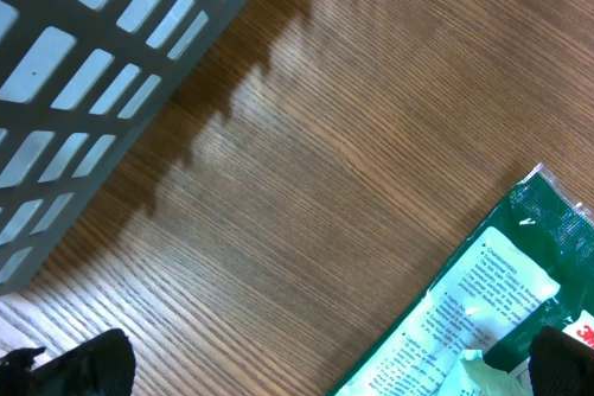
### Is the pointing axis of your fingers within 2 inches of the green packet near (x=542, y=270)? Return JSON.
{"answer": false}

